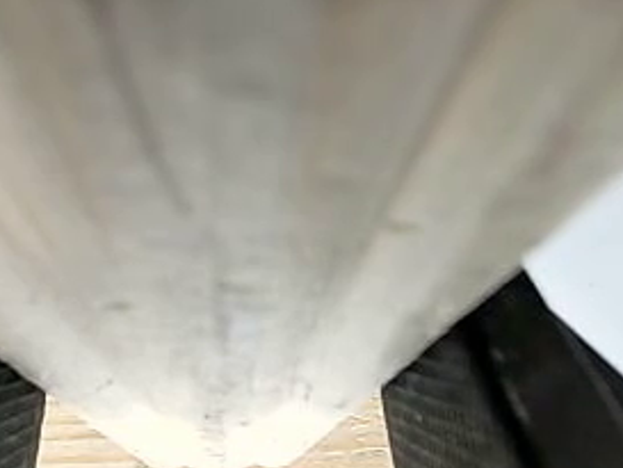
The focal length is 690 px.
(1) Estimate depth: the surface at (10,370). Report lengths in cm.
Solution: 7.2 cm.
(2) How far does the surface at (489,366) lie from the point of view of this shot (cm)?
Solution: 6.7 cm.
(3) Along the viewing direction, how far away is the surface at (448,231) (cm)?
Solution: 6.1 cm.
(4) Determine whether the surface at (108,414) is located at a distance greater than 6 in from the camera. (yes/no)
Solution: No.
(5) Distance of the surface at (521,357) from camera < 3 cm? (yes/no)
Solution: No.
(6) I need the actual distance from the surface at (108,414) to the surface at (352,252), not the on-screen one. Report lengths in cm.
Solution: 4.2 cm.
